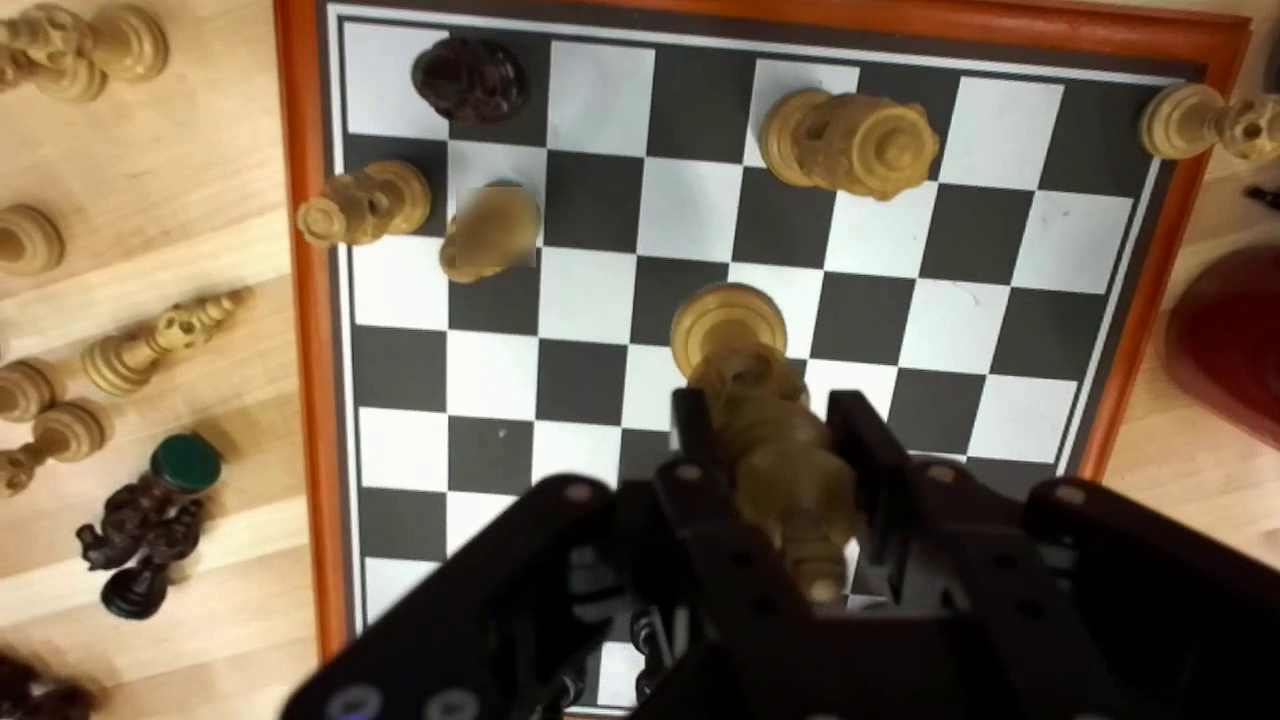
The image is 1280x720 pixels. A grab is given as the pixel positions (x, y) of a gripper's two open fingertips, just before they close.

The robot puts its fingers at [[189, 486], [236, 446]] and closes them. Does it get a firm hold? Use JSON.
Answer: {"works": true}

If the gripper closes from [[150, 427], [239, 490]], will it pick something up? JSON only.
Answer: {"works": true}

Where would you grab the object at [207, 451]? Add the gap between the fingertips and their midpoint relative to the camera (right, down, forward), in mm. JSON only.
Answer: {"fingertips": [[145, 411], [250, 497]], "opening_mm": 62, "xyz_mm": [-214, 46, 355]}

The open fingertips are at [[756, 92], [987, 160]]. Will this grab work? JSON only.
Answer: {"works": true}

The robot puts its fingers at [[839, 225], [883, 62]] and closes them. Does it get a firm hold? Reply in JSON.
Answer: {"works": true}

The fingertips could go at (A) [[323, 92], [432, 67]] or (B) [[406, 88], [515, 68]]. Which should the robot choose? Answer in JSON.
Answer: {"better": "B", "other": "finger_hits_object"}

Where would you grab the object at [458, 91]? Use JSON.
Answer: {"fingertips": [[405, 89], [516, 63]]}

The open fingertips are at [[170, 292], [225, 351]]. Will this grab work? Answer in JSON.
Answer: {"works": true}

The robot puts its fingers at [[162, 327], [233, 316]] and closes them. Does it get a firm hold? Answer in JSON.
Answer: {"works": false, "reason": "too_narrow"}

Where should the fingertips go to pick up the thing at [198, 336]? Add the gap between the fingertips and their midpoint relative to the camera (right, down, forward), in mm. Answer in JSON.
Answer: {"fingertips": [[149, 293], [206, 369]], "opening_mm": 41, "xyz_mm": [-212, -13, 336]}

